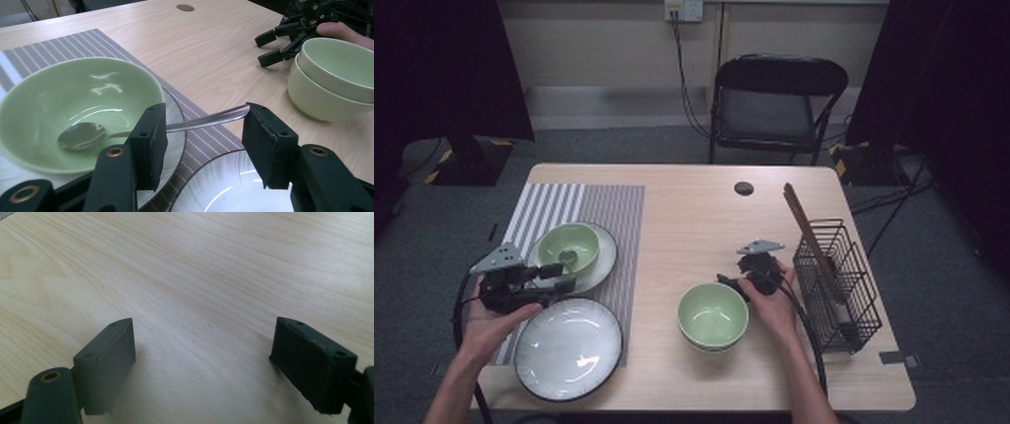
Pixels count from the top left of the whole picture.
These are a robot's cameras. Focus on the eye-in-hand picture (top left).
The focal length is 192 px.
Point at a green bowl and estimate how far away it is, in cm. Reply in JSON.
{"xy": [75, 109], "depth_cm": 19.9}
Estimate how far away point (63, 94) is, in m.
0.187
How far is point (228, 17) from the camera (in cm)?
50.8
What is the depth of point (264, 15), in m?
0.558
